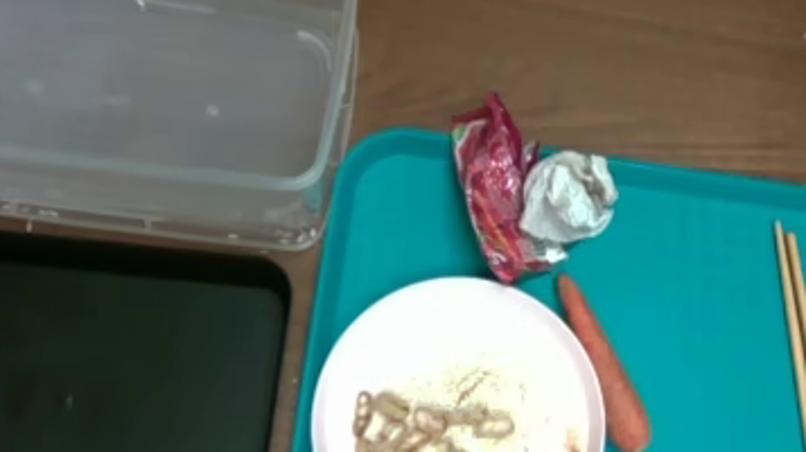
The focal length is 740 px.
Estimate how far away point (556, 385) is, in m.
0.492
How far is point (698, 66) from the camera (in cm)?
60.1
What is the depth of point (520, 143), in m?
0.520
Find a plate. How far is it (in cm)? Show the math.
Position in the image: (454, 326)
Opposite edges: (312, 427), (603, 427)
Size in the image = 603 - 312 = 291 px
Physical size ≈ 18.6 cm
Depth = focal length · physical size / size in the image = 740 · 18.6 / 291 = 47.3 cm
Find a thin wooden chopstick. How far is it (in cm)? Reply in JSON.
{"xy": [791, 310], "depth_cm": 54.7}
